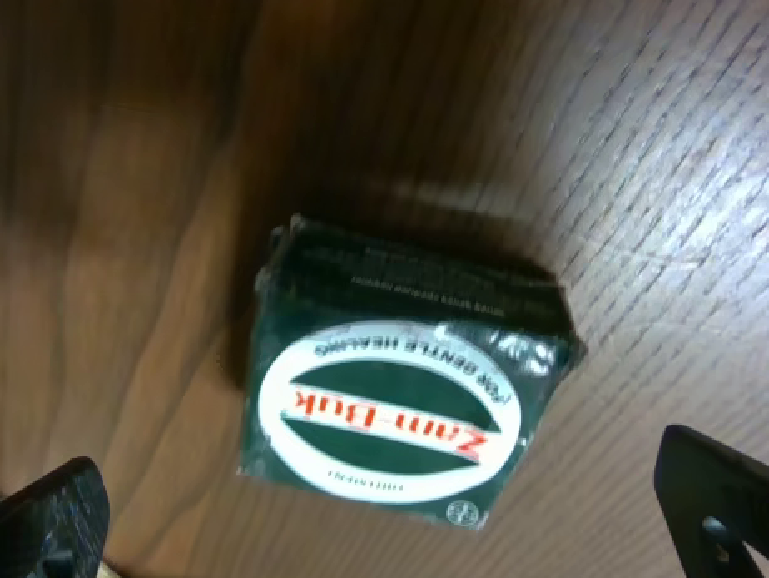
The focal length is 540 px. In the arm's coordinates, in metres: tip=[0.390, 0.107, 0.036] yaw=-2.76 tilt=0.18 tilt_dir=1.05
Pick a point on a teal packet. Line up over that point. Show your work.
Teal packet: pixel (415, 343)
Going straight down, the gripper lands at: (379, 406)
Gap right in the image ≈ 0.007 m
Gap up in the image ≈ 0.017 m
Image right, in the arm's axes = (cos(yaw), sin(yaw)) = (cos(-2.76), sin(-2.76)) = (-0.928, -0.372)
Image up, in the arm's axes = (-sin(yaw), cos(yaw)) = (0.372, -0.928)
Move = gap right · image right + gap up · image up = 0.007 · (-0.928, -0.372) + 0.017 · (0.372, -0.928) = (0.000, -0.018) m
Goal = tip + move = (0.390, 0.107) + (0.000, -0.018) = (0.390, 0.089) m
Length of the move = √(0.000² + (-0.018)²) = 0.018 m
Lined up before moving (within 0.02 m)? 0.018 < 0.02, so yes
